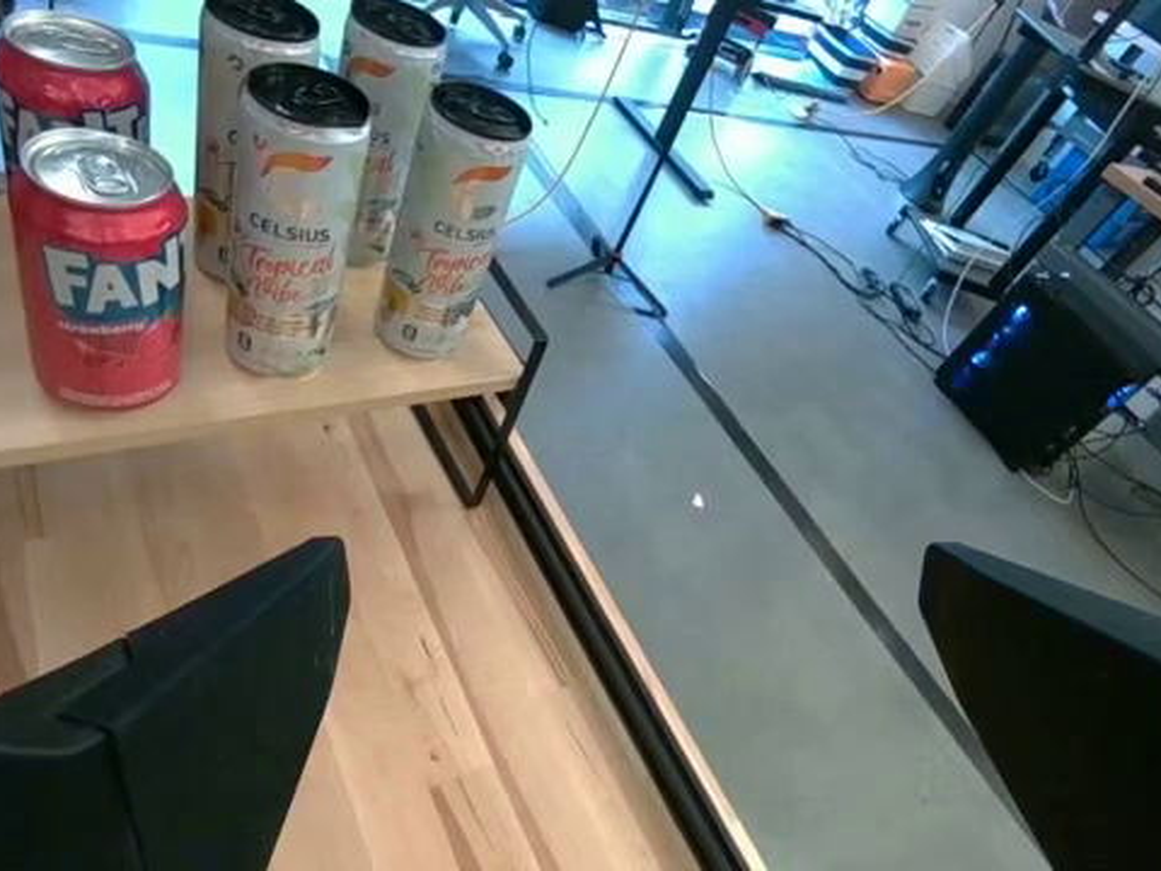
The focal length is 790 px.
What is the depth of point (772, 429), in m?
2.321
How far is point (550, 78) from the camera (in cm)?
347.7
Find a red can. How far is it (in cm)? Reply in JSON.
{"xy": [68, 81], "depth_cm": 35.9}
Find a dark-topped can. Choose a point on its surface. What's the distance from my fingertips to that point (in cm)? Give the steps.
Where the fingertips would meet: pixel (656, 571), depth ≈ 10.9 cm
Dark-topped can: pixel (472, 141), depth ≈ 38.8 cm
Ahead = object depth - fingertip depth = 38.8 - 10.9 = 27.9 cm
Right of the fingertips ≈ -6.4 cm
Down from the fingertips ≈ -16.5 cm
Straight-line distance = √(ahead² + right² + down²) = √(27.9² + (-6.4)² + (-16.5)²) = 33.0 cm
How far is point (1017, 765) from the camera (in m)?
0.089
